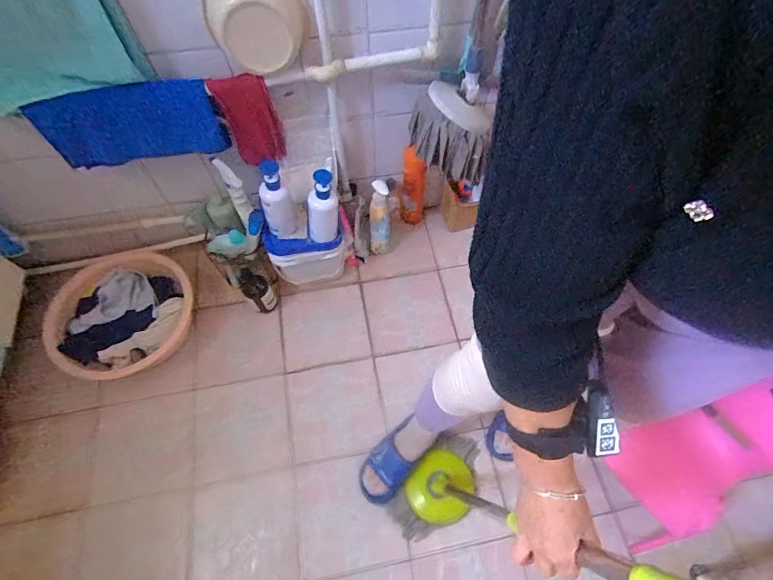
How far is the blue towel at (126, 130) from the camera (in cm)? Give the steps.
Endpoints: (40, 134), (219, 113)
Physical size: about 40.6 cm
Size in pixels = sqrt((219 - 40)^2 + (134 - 113)^2) = 180 px
Focal length: about 400 px
Depth = focal length * physical size / size in pixels = 400 * 40.6 / 180 = 90.2 cm
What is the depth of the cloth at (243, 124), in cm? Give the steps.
Endpoints: (231, 77), (272, 160)
Physical size: about 22.2 cm
Size in pixels = sqrt((272 - 231)^2 + (160 - 77)^2) = 93 px
Depth = focal length * physical size / size in pixels = 400 * 22.2 / 93 = 95.5 cm
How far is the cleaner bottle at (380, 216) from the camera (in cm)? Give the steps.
Endpoints: (378, 179), (381, 254)
Physical size: about 22.0 cm
Size in pixels = sqrt((381 - 378)^2 + (254 - 179)^2) = 75 px
Depth = focal length * physical size / size in pixels = 400 * 22.0 / 75 = 117.3 cm
